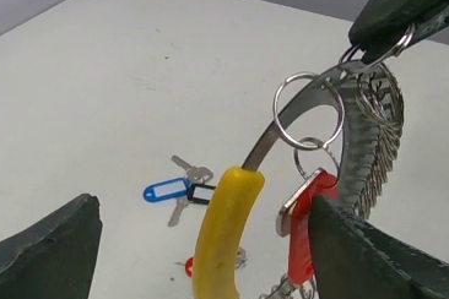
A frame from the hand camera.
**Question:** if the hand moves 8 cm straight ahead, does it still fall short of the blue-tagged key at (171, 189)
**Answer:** yes

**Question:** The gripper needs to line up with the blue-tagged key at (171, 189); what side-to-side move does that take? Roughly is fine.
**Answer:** 0.04 m left

